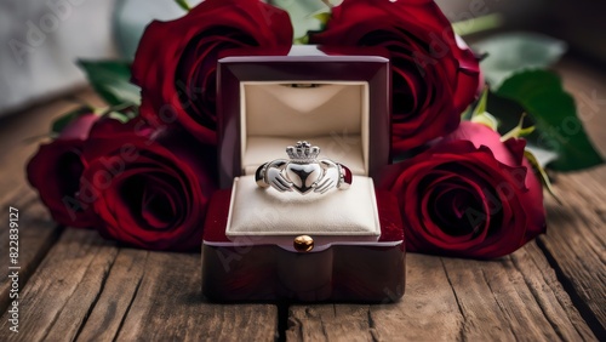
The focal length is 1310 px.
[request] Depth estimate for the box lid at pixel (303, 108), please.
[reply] 15.4in.
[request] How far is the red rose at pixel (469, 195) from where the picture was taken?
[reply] 14.9in.
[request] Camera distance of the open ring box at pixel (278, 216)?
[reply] 13.9in.
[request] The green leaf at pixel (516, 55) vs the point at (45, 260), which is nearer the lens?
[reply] The point at (45, 260).
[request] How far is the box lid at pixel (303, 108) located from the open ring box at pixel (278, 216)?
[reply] 2.0in.
